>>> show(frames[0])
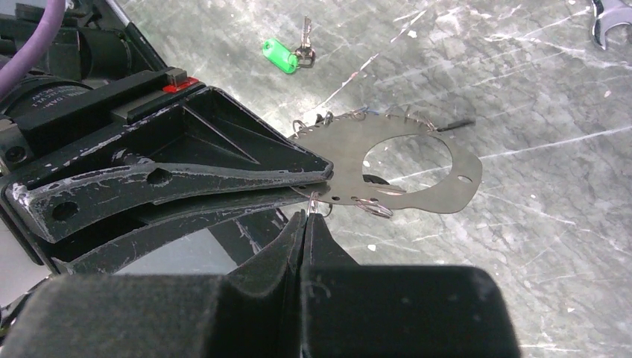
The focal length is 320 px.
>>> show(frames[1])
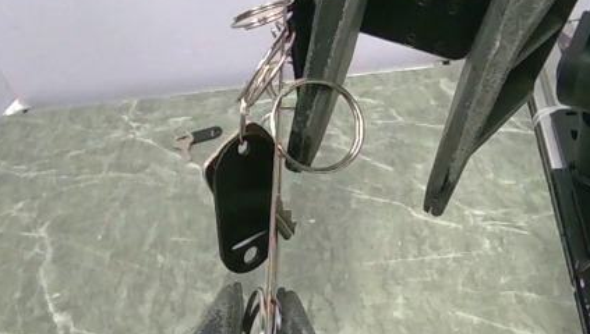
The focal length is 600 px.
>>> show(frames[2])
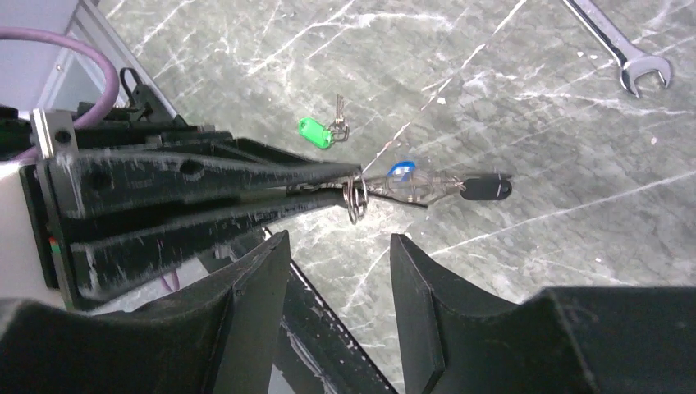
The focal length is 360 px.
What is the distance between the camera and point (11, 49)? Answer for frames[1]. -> about 864 millimetres
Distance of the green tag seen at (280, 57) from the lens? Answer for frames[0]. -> about 367 millimetres
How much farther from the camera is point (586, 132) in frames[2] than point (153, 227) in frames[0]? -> 164 millimetres
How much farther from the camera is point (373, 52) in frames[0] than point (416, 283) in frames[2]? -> 248 millimetres
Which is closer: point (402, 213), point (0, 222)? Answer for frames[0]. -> point (0, 222)
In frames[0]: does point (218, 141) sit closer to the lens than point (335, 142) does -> yep
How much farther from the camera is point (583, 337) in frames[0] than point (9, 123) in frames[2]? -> 132 millimetres
